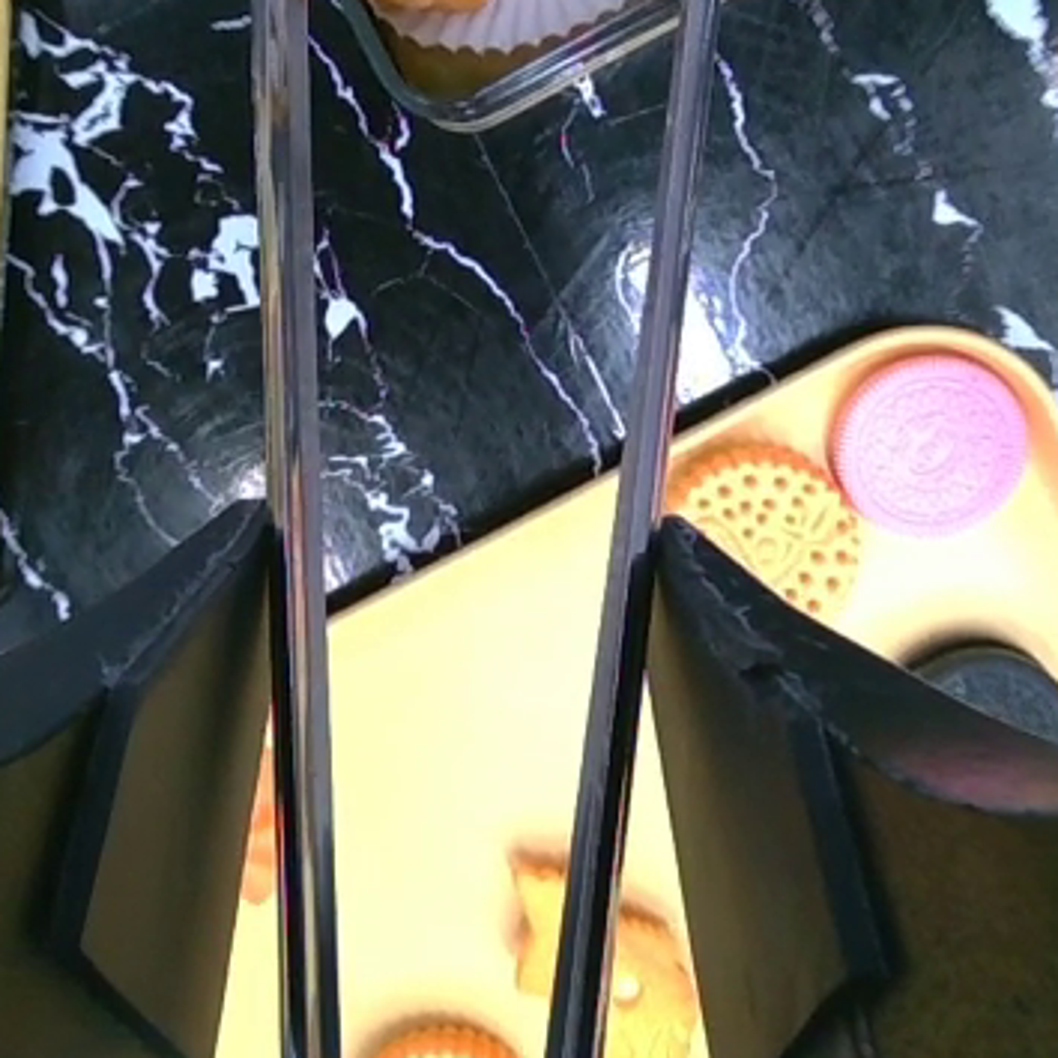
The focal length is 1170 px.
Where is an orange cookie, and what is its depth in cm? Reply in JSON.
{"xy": [769, 509], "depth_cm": 27.4}
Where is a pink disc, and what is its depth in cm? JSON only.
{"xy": [930, 434], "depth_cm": 27.2}
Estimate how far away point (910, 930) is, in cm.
6.0
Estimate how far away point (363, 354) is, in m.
0.285
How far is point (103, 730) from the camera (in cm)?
7.8
